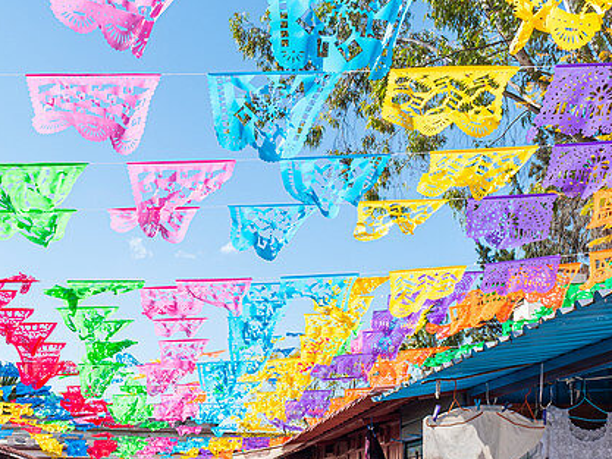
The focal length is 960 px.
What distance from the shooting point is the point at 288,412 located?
1654cm

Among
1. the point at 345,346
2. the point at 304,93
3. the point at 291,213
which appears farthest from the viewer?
the point at 345,346

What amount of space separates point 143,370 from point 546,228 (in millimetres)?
6990

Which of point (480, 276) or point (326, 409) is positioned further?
point (326, 409)

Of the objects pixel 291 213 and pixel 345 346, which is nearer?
pixel 291 213

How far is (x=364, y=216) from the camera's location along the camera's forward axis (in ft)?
25.7

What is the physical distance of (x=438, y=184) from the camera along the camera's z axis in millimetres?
7198

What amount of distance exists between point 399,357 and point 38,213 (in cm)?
779

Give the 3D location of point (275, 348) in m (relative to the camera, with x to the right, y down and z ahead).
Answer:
(-0.39, 1.48, 12.02)

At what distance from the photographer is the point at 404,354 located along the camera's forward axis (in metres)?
14.4

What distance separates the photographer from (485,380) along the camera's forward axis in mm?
7019

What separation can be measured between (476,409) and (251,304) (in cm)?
401

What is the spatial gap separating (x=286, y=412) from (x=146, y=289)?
732cm

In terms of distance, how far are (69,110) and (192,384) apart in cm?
926

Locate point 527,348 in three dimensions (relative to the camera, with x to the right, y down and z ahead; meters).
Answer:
(1.17, 0.66, 5.44)

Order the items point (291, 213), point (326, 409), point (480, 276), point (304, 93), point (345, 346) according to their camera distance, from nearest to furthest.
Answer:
point (304, 93) → point (291, 213) → point (480, 276) → point (345, 346) → point (326, 409)

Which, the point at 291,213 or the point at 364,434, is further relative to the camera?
the point at 364,434

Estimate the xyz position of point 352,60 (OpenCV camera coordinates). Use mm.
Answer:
(232, -901, 5506)

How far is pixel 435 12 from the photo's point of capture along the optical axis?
44.6 ft

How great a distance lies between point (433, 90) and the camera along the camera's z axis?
21.2ft

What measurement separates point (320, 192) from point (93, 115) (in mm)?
1944

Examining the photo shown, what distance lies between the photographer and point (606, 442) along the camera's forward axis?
20.2 ft

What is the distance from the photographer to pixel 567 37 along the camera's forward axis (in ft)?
18.5
